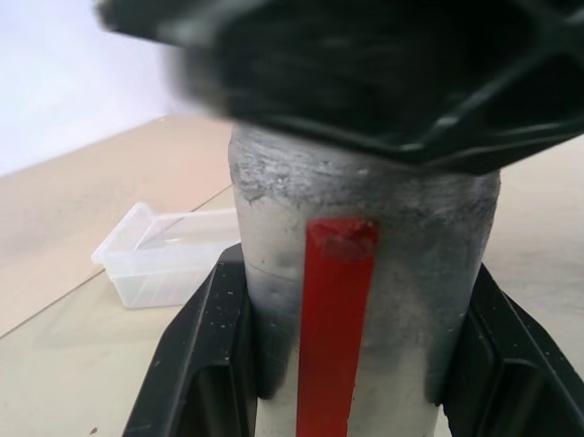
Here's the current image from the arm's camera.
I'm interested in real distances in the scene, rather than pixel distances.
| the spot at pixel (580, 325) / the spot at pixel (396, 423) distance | 209 millimetres. |
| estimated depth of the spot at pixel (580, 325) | 219 millimetres. |
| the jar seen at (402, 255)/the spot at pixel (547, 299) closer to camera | The jar seen at (402, 255). |
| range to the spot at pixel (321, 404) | 67 millimetres. |
